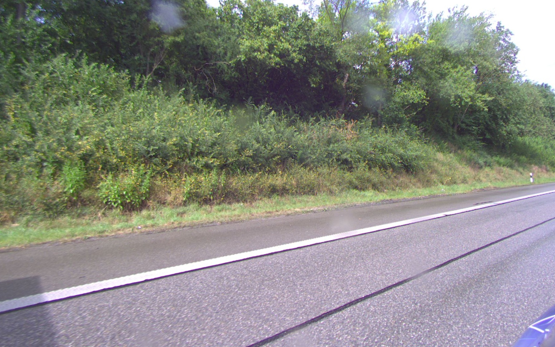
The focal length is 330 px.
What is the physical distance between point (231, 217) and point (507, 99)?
39.7 m

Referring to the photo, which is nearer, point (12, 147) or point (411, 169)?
point (12, 147)

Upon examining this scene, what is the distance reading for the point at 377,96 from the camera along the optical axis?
89.7 ft

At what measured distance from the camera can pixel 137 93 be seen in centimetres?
1441

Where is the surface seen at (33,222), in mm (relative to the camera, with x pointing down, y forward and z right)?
(1192, 8324, -6195)

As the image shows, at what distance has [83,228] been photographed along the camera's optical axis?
7588 mm

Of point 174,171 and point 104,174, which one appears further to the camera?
point 174,171

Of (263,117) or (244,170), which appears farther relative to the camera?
(263,117)

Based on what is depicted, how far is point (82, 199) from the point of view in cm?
948

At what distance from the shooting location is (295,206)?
39.2 ft

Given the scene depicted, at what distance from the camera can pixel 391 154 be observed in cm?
2242

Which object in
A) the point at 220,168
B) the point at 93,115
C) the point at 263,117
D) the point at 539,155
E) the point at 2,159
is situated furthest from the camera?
the point at 539,155

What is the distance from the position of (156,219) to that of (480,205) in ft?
37.7

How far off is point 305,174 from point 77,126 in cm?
956

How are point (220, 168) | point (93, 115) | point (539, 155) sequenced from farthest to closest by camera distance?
point (539, 155)
point (220, 168)
point (93, 115)

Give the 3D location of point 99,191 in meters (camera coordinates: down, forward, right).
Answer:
(0.53, 9.94, -5.40)

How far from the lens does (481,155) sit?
35246 millimetres

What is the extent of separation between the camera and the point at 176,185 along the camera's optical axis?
452 inches

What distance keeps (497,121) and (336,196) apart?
3334 cm

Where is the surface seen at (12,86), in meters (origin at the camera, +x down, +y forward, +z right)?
(-2.96, 11.53, -9.40)

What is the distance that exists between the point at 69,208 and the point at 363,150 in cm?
1477

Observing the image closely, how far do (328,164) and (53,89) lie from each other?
12.7m

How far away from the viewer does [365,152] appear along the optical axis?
1945 centimetres
